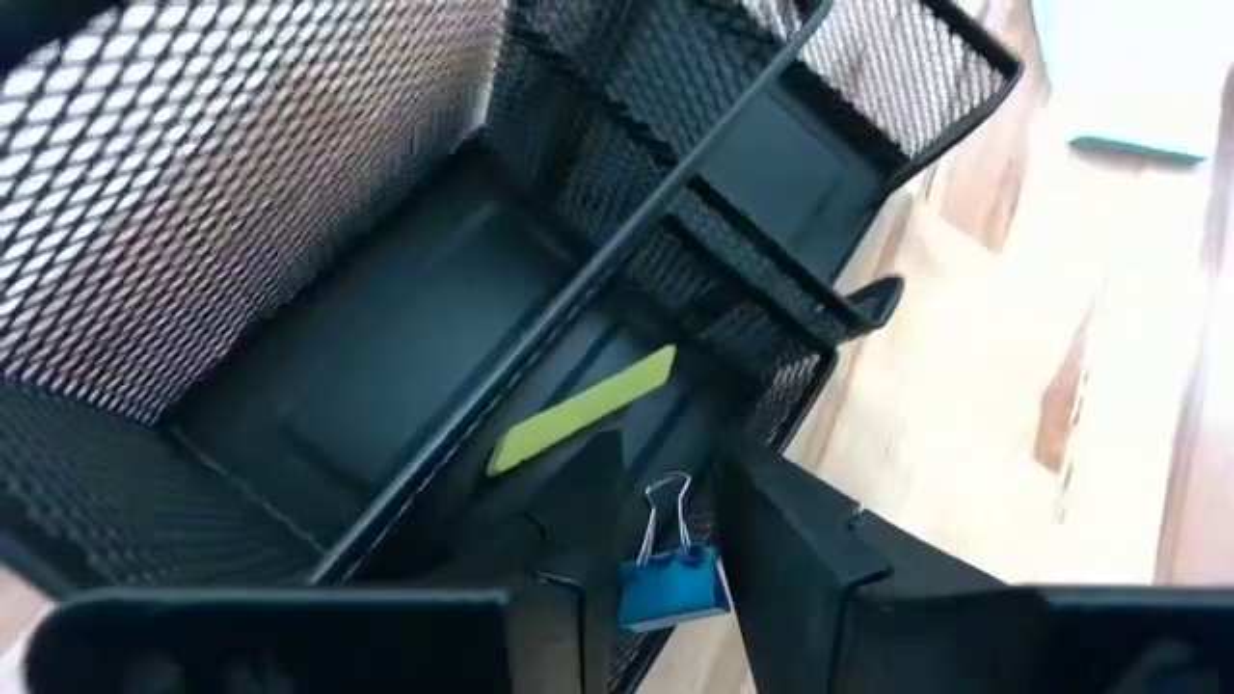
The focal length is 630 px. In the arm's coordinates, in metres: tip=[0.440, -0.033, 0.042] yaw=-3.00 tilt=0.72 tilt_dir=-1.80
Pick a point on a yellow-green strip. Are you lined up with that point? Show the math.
Yellow-green strip: pixel (577, 409)
Where the gripper would land if it went straight down: (599, 490)
Gap right in the image: about -0.007 m
Gap up in the image: about 0.019 m
Image right, in the arm's axes = (cos(yaw), sin(yaw)) = (cos(-3.00), sin(-3.00)) = (-0.990, -0.141)
Image up, in the arm's axes = (-sin(yaw), cos(yaw)) = (0.141, -0.990)
Move = gap right * image right + gap up * image up = -0.007 * (-0.990, -0.141) + 0.019 * (0.141, -0.990) = (0.010, -0.018) m
Target = tip + move = (0.440, -0.033) + (0.010, -0.018) = (0.450, -0.051) m
Distance to move = sqrt(0.010^2 + (-0.018)^2) = 0.021 m
Lined up (within 0.02 m)? 0.021 >= 0.02, so no
